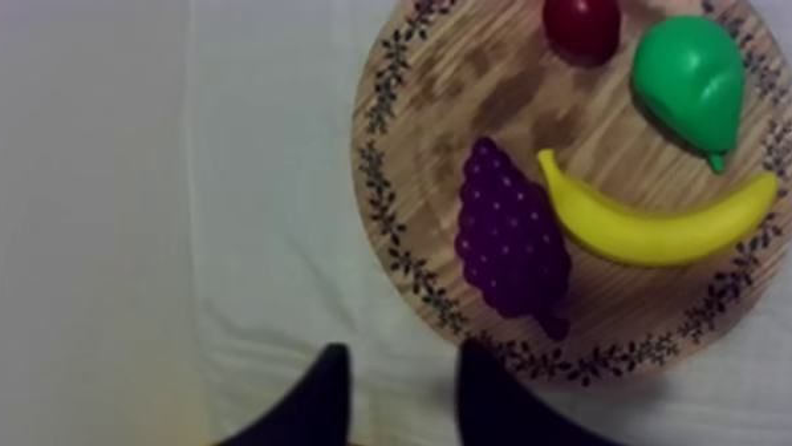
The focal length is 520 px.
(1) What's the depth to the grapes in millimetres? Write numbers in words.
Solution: Three hundred five millimetres
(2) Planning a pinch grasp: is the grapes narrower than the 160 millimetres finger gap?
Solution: Yes
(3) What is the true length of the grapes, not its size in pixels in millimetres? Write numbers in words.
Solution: One hundred twenty-one millimetres
